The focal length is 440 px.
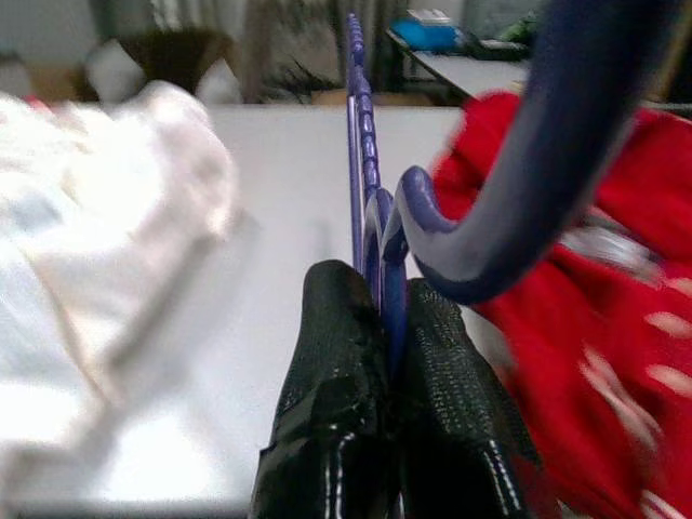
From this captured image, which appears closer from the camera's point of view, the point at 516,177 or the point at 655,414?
the point at 516,177

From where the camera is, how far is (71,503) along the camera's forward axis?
0.186 meters

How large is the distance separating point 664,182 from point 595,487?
21.9 centimetres

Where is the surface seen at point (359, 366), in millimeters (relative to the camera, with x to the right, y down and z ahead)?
(2, 16, 63)

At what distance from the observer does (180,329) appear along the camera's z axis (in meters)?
0.273

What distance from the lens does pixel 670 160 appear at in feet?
0.964

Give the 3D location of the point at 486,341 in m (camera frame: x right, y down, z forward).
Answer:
(0.086, 0.051, 0.262)

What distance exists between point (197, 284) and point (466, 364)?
27.6 cm

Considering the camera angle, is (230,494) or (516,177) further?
(230,494)

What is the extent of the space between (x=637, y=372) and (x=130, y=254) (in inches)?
10.22

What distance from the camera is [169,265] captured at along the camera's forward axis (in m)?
0.275

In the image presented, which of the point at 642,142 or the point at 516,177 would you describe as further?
the point at 642,142

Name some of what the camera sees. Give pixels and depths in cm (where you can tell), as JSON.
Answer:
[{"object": "blue plastic hanger", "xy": [367, 173]}, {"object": "hook", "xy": [518, 184], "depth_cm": 4.4}]

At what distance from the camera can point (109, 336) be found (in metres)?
0.223

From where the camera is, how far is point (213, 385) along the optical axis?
0.237 m

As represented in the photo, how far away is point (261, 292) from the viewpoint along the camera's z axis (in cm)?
30.6

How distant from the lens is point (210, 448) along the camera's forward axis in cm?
20.7

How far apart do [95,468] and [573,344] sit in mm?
239
